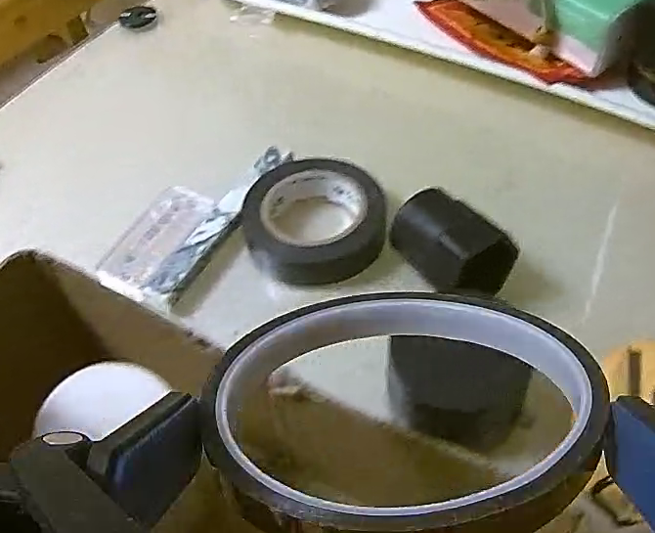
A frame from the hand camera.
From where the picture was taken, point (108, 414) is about 0.234 m away.
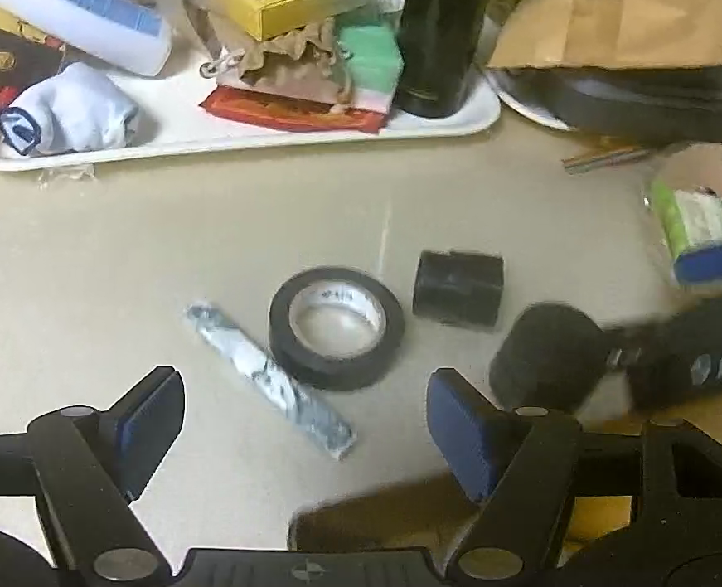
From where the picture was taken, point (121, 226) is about 0.365 m away.
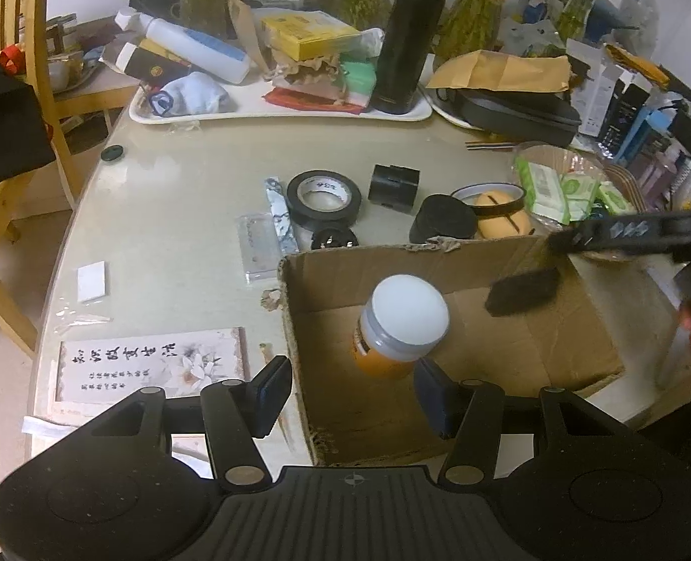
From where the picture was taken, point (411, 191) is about 0.346 m away.
